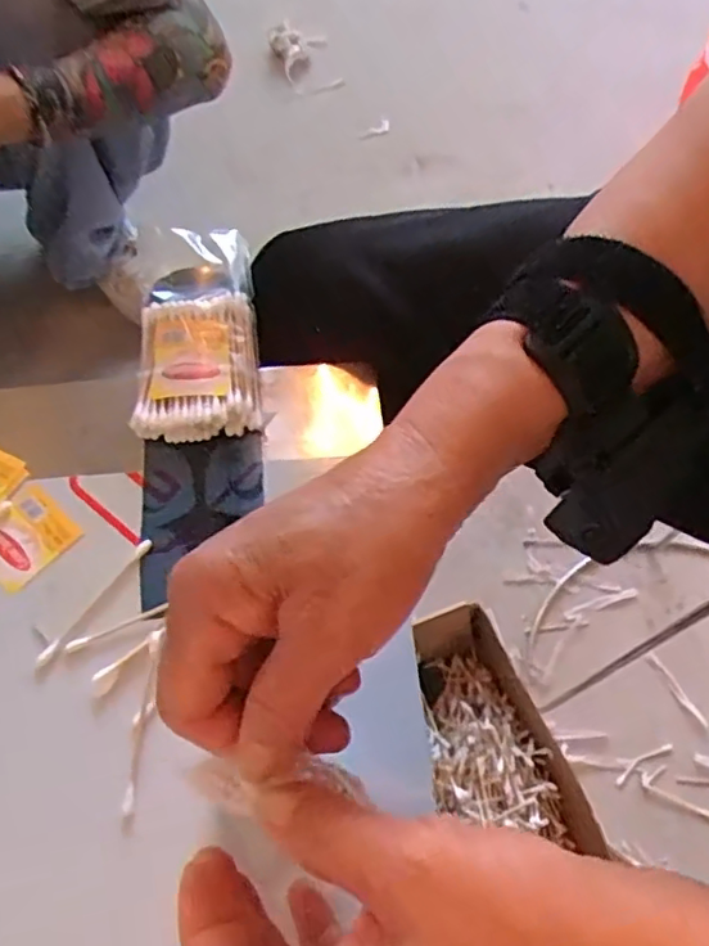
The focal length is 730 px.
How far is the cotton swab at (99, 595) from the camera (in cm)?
33.7
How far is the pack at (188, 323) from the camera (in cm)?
39.8
